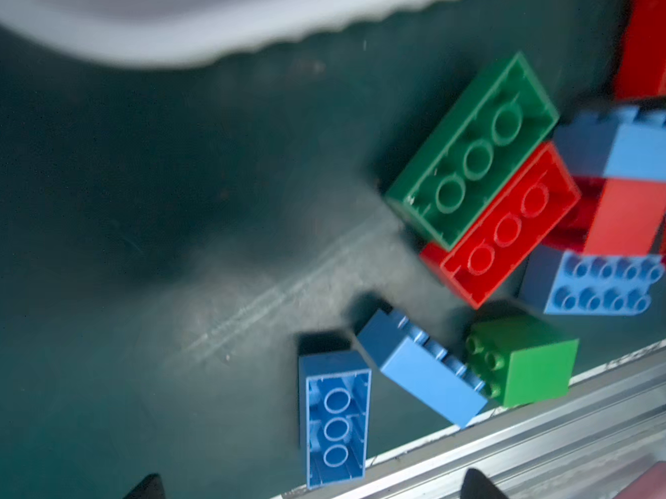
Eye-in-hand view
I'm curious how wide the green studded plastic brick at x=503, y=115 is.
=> About 36 mm across.
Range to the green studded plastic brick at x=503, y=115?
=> I'd say 134 mm.
